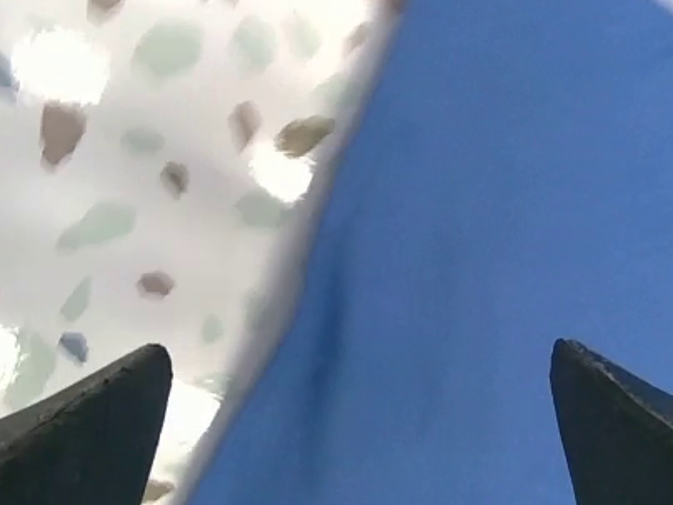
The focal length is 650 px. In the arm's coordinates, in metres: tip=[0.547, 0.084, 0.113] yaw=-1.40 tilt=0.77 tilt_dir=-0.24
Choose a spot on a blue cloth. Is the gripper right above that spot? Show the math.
Blue cloth: pixel (562, 169)
Where the gripper would land: (273, 274)
Gap right in the image ~ 0.124 m
Gap up in the image ~ 0.037 m
Image right, in the arm's axes = (cos(yaw), sin(yaw)) = (cos(-1.40), sin(-1.40)) = (0.170, -0.985)
Image up, in the arm's axes = (-sin(yaw), cos(yaw)) = (0.985, 0.170)
Move = gap right * image right + gap up * image up = 0.124 * (0.170, -0.985) + 0.037 * (0.985, 0.170) = (0.058, -0.116) m
Goal = tip + move = (0.547, 0.084) + (0.058, -0.116) = (0.605, -0.032) m
Distance to move = sqrt(0.058**2 + (-0.116)**2) = 0.130 m
Lined up (within 0.02 m)? 0.130 >= 0.02, so no
